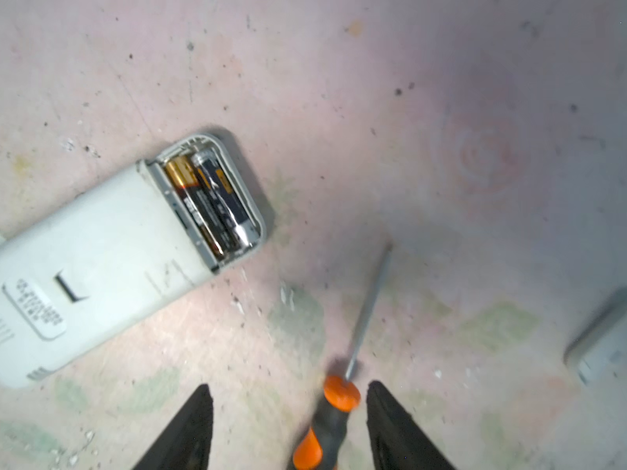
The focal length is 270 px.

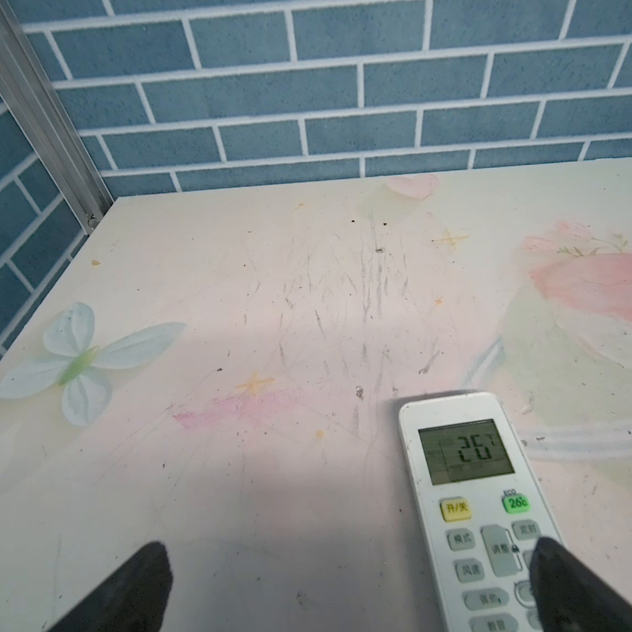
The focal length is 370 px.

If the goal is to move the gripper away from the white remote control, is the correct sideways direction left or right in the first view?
Right.
